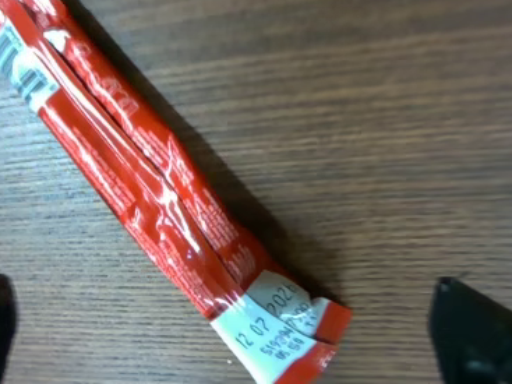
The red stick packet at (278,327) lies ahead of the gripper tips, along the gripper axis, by 1.7 centimeters.
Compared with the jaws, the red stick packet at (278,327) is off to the right.
